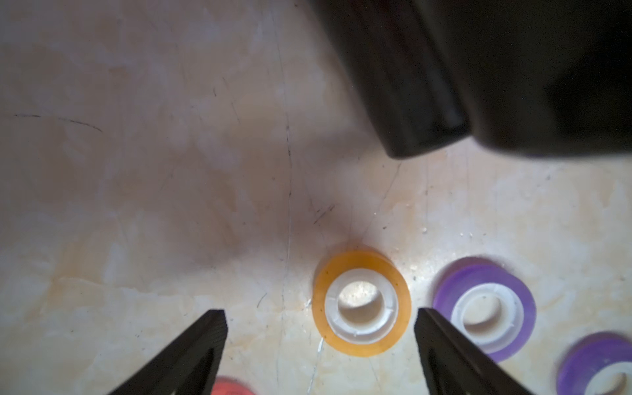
Question: From the point at (465, 257), how far is the point at (549, 250)? (Unit: inches) Leave out the unit.
Answer: 1.8

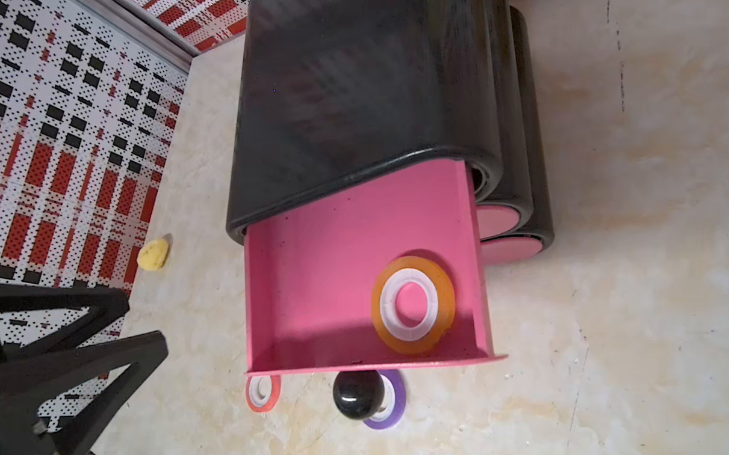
Question: From the point at (687, 328), how far is the point at (436, 451)? (Unit: inches) Leave out the unit.
Answer: 8.2

